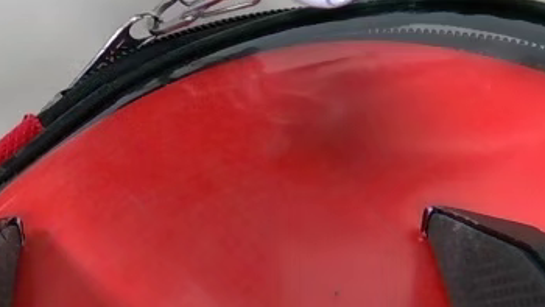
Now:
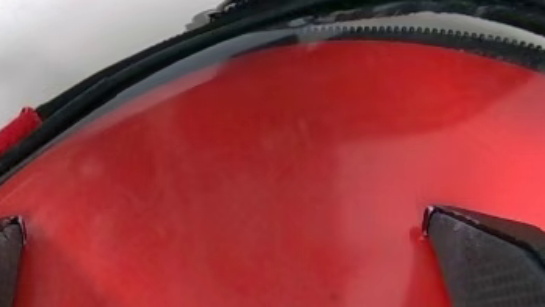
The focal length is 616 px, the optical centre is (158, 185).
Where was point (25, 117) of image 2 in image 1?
[27, 124]
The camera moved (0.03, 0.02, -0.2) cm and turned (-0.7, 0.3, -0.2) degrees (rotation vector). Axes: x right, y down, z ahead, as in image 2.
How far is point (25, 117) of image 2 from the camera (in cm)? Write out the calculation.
Match in image 1: (27, 124)
Lens distortion: small
Corrected for the turn = (27, 124) rotated by (0.7, -0.3, 0.2) degrees = (24, 116)
Disparity in x = 24 - 25 = -1 px, too small to triangulate
Depth by eye ≈ 12.3 cm
